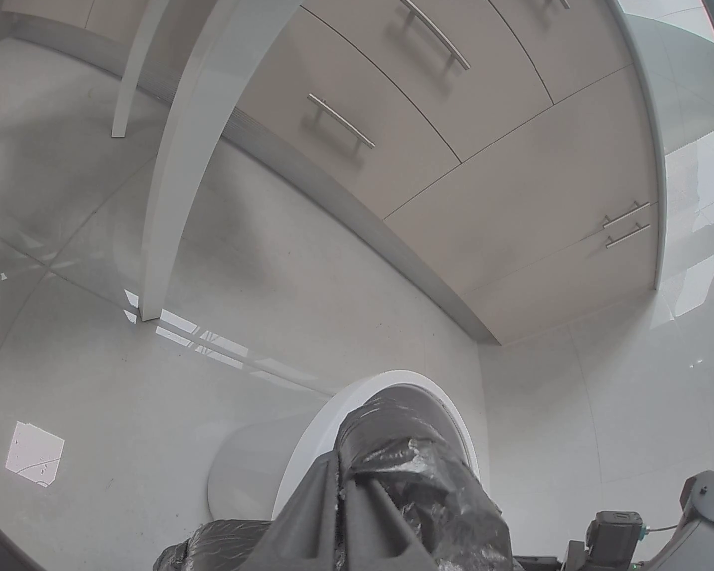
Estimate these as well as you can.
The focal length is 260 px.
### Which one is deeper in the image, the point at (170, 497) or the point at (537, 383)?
point at (537, 383)

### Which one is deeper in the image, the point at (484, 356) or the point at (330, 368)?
point at (484, 356)

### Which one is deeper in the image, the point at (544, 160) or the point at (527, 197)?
point at (527, 197)

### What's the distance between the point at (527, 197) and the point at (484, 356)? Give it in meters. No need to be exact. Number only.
0.73

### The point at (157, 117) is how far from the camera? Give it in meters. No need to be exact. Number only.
0.41

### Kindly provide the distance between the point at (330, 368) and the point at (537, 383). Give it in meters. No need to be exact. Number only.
0.84

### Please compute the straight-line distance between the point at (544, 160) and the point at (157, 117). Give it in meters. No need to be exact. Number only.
0.81

